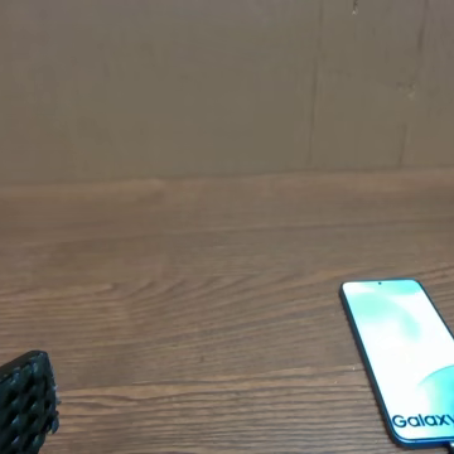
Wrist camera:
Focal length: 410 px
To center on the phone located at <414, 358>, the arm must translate right.
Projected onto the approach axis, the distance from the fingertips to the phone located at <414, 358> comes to 15.9 cm.
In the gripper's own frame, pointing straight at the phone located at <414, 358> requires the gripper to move down.
